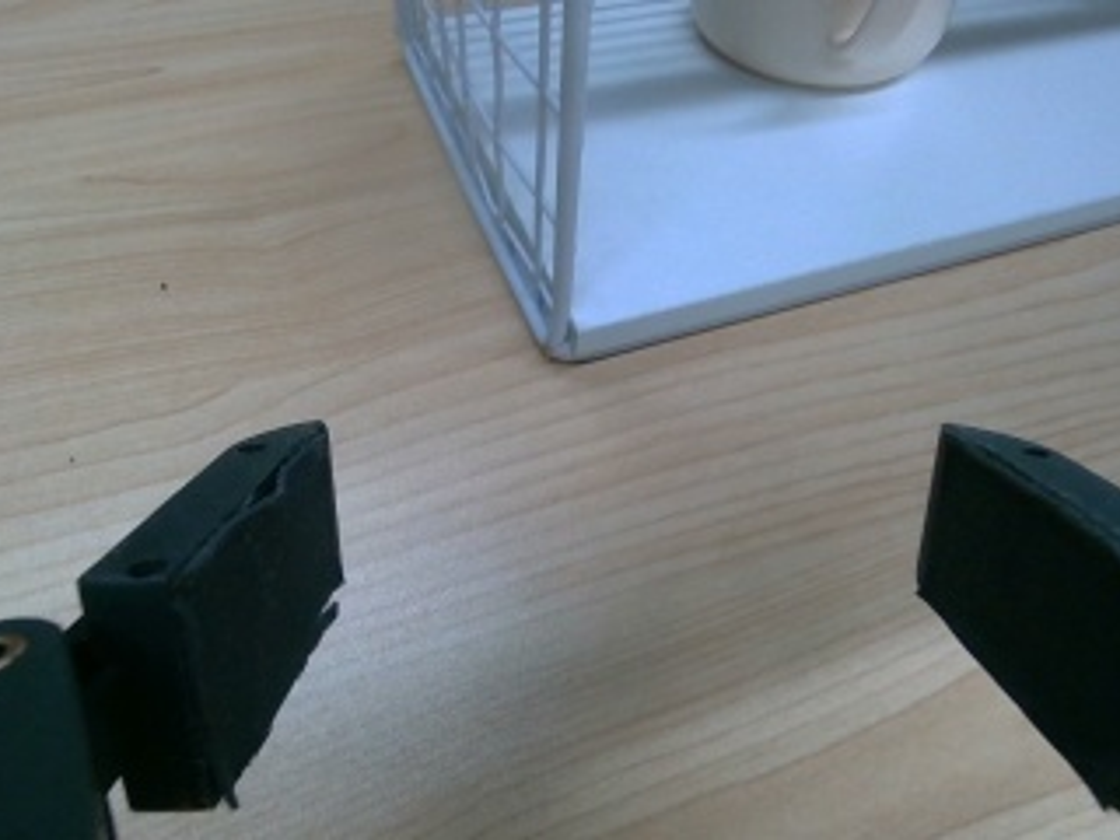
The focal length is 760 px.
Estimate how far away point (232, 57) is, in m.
0.267
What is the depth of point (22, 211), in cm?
21.6
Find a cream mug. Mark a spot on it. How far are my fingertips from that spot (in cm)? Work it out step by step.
Where the fingertips would meet: pixel (622, 463), depth ≈ 11.2 cm
Cream mug: pixel (813, 43), depth ≈ 22.3 cm
Ahead = object depth − fingertip depth = 22.3 − 11.2 = 11.1 cm
Right of the fingertips ≈ 6.7 cm
Down from the fingertips ≈ -11.8 cm
Straight-line distance = √(ahead² + right² + down²) = √(11.1² + 6.7² + (-11.8)²) = 17.5 cm
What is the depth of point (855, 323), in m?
0.206
